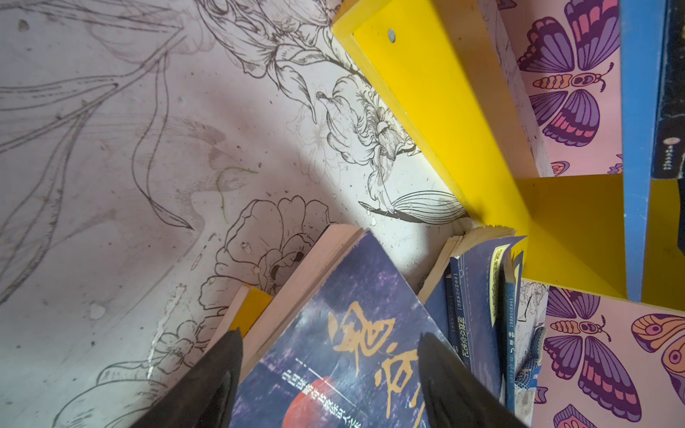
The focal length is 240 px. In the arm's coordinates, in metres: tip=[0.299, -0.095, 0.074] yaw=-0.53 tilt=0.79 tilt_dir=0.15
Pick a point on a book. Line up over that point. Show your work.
Book: at (334, 370)
Where the gripper would land: (295, 325)
Offset right in the image ~ 0.024 m
Offset up in the image ~ -0.030 m
Image right, in the arm's axes = (cos(yaw), sin(yaw)) = (cos(-0.53), sin(-0.53)) = (0.863, -0.506)
Image up, in the arm's axes = (-sin(yaw), cos(yaw)) = (0.506, 0.863)
Move = offset right * image right + offset up * image up = 0.024 * (0.863, -0.506) + (-0.030) * (0.506, 0.863) = (0.006, -0.038) m
New position = tip + move = (0.299, -0.095) + (0.006, -0.038) = (0.305, -0.133) m
Length of the move = sqrt(0.006**2 + (-0.038)**2) = 0.038 m
Lined up before moving (within 0.02 m)? 0.038 >= 0.02, so no
